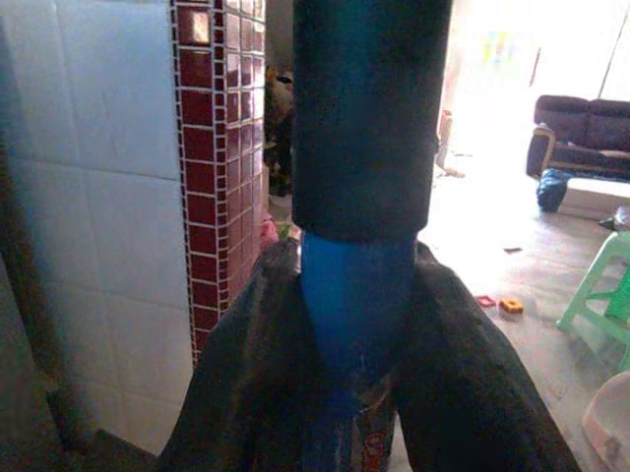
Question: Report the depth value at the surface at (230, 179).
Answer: 0.574 m

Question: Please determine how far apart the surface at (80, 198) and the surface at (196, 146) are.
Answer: 0.238 m

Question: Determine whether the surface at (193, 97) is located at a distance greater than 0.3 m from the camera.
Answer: Yes

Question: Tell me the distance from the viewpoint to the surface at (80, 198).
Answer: 0.632 m

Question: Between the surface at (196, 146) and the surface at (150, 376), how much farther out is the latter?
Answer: 0.198 m

